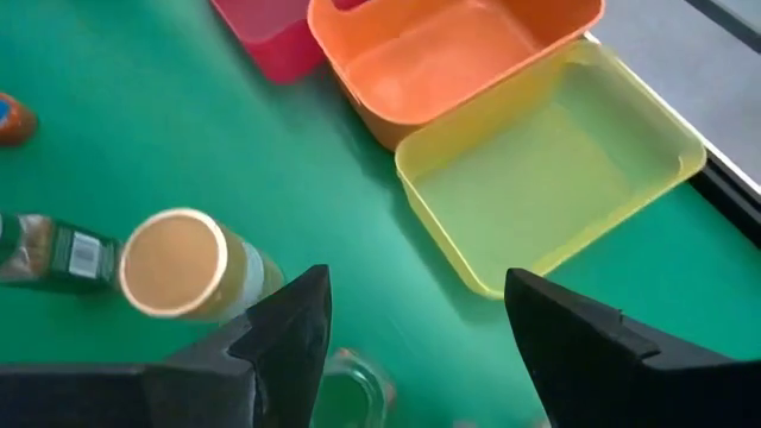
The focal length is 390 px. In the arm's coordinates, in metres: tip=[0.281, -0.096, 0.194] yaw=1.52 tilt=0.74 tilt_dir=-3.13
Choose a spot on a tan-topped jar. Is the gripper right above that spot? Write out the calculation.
Tan-topped jar: at (196, 275)
Where the gripper would land: (414, 338)
Gap right in the image ≈ -0.112 m
Gap up in the image ≈ 0.022 m
Image right, in the arm's axes = (cos(yaw), sin(yaw)) = (cos(1.52), sin(1.52)) = (0.051, 0.999)
Image up, in the arm's axes = (-sin(yaw), cos(yaw)) = (-0.999, 0.051)
Move = gap right × image right + gap up × image up = -0.112 × (0.051, 0.999) + 0.022 × (-0.999, 0.051) = (-0.028, -0.111) m
Target = tip + move = (0.281, -0.096) + (-0.028, -0.111) = (0.253, -0.207) m
Distance to move = √((-0.028)² + (-0.111)²) = 0.114 m
Lined up (within 0.02 m)? 0.114 ≥ 0.02, so no
